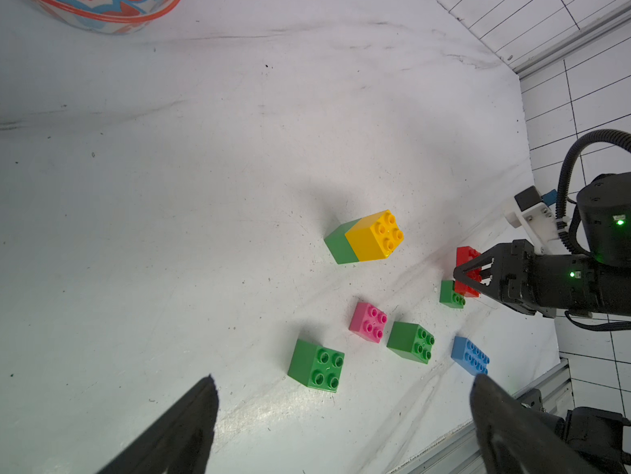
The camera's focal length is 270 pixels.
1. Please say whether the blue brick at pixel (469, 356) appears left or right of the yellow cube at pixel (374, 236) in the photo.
right
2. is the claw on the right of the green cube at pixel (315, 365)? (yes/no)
yes
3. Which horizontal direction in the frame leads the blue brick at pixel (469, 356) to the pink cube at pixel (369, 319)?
left
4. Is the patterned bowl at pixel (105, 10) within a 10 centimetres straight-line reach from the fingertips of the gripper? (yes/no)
no
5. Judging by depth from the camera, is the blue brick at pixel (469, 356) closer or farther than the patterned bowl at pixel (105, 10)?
farther
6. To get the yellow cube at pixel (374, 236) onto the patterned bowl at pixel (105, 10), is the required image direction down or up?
up
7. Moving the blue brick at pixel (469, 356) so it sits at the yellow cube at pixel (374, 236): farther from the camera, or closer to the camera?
closer
